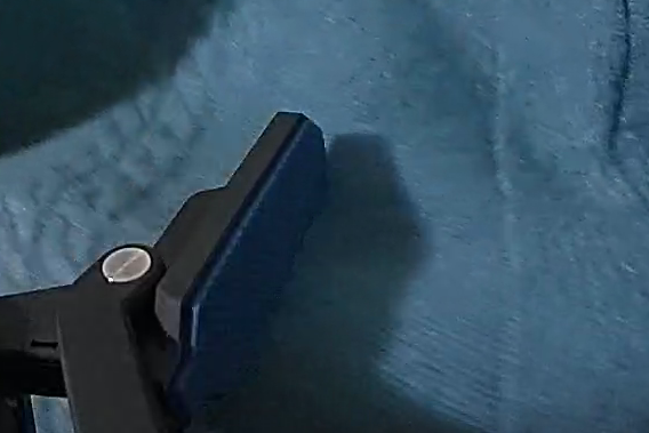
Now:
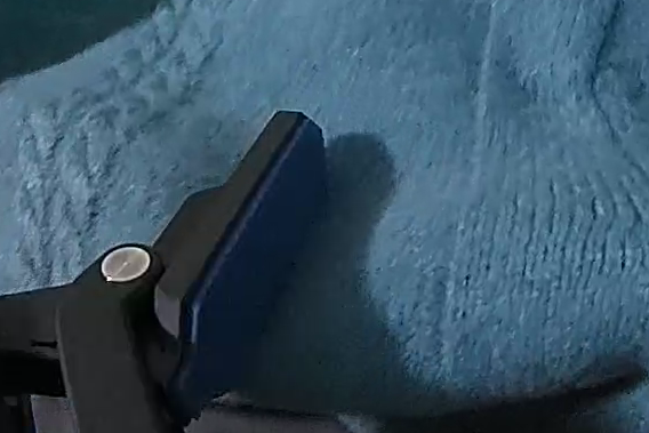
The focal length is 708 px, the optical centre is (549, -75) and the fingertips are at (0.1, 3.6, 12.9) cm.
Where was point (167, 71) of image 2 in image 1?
[152, 145]
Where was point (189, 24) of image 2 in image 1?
[173, 95]
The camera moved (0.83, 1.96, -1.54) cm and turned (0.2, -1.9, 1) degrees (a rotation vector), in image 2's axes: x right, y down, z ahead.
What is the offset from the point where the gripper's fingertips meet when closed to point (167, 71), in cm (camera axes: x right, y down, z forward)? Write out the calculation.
Same point in image 1: (152, 145)
Lens distortion: too large to triangulate
Depth by eye ~ 14.7 cm
Right of the camera ~ -9.0 cm
Down from the camera ~ 3.5 cm
From the fingertips = (right, down, depth) - fingertips = (-9.0, 3.5, 14.7) - (0.1, 3.6, 12.9) = (-9.1, -0.1, 1.8) cm
Between the fingers? no
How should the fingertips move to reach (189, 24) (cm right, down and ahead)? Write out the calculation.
Same point in image 1: (173, 95)
Lens distortion: too large to triangulate
Depth by eye ~ 15.9 cm
Right of the camera ~ -9.0 cm
Down from the camera ~ 2.5 cm
From the fingertips = (right, down, depth) - fingertips = (-9.0, 2.5, 15.9) - (0.1, 3.6, 12.9) = (-9.1, -1.1, 3.0) cm
Between the fingers? no
